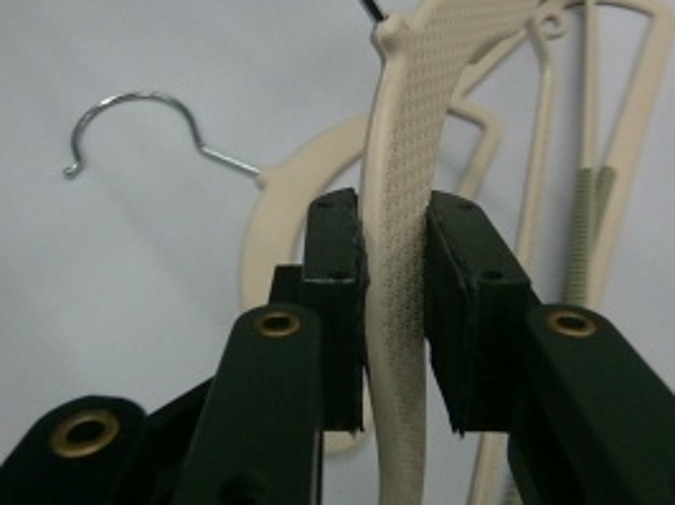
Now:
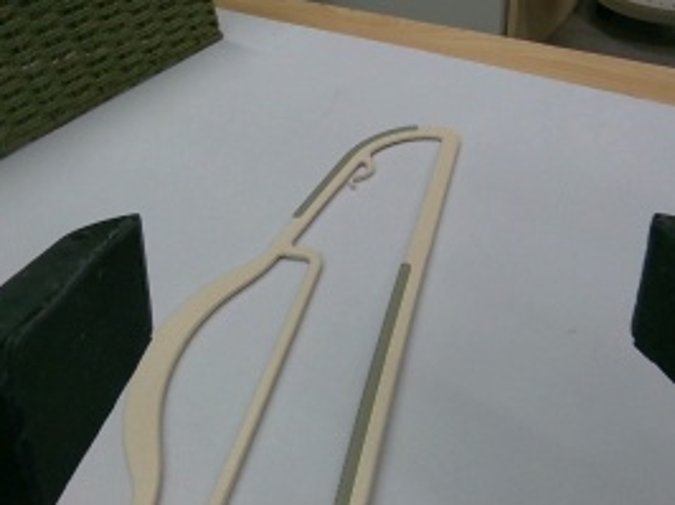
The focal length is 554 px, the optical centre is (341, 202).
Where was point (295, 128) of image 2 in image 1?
out of view
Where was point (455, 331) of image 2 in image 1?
[667, 268]
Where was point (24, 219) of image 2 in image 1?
out of view
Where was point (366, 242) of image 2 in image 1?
[555, 121]
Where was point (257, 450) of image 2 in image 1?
hidden
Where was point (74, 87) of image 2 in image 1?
out of view
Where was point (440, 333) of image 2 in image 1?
[648, 265]
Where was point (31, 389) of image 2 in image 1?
on the gripper
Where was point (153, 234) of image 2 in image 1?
[277, 33]
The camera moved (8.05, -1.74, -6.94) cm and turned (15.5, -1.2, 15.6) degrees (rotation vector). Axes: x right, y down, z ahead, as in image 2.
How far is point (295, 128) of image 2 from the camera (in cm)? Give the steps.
Match in image 1: out of view, so can't triangulate
Estimated depth ~ 41.3 cm
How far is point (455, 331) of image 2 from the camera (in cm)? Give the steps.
Match in image 1: (667, 268)
Lens distortion: small
Without the rotation = (667, 268) rotated by (-15.5, 1.2, -15.6) degrees = (726, 328)
Parallax in x = 726 - 455 = 271 px
Pixels from centre = 726 - 341 = 385 px
Depth = (focal length * move right - pixels from centre * move ahead) / parallax = (554 * 8.05 - 385 * (-6.94)) / 271 = (4459.7 - (-2671.9)) / 271 = 7131.6 / 271 = 26.3 cm
